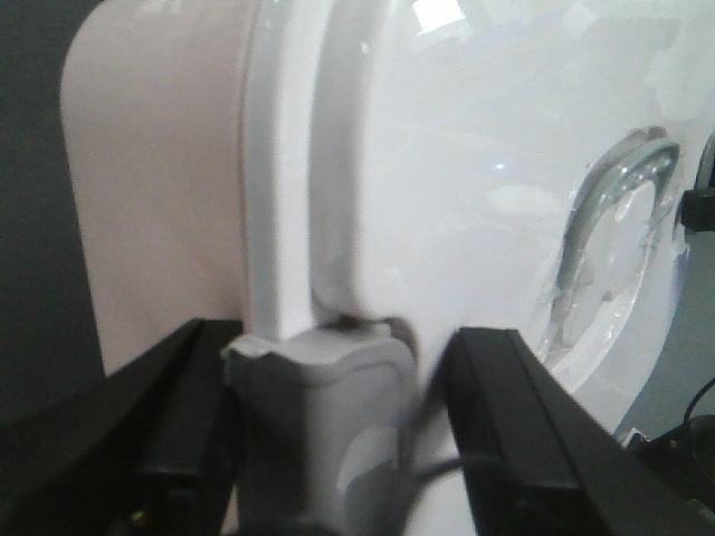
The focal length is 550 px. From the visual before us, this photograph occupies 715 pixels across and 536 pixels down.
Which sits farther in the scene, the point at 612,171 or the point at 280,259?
the point at 612,171

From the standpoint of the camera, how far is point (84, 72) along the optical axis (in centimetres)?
10.8

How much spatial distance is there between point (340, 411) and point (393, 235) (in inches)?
1.20

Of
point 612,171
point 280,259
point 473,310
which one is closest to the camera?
point 280,259

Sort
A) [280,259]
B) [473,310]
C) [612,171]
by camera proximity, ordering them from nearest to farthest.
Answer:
[280,259] → [473,310] → [612,171]

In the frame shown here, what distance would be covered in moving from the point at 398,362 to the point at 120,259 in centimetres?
6.8

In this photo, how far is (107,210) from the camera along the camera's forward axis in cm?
11.6

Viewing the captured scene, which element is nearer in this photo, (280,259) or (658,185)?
(280,259)

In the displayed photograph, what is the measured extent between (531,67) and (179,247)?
0.08 meters

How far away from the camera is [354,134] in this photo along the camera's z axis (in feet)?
0.27

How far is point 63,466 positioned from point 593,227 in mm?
157

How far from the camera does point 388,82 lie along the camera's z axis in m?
0.08

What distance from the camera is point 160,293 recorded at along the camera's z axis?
0.386ft

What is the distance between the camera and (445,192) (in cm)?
10.5

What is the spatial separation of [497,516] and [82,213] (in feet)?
0.35

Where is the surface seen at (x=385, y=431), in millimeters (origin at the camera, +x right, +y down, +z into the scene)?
(8, 34, 100)

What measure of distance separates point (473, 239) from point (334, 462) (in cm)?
5.5

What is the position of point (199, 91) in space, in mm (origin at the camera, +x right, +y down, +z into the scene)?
(-22, -24, 86)

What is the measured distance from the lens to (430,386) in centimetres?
11.4

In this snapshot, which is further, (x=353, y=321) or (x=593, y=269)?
(x=593, y=269)

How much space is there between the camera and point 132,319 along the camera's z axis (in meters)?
0.13

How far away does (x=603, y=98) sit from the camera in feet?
0.50

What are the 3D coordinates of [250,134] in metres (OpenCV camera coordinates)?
(-0.013, -0.016, 0.080)
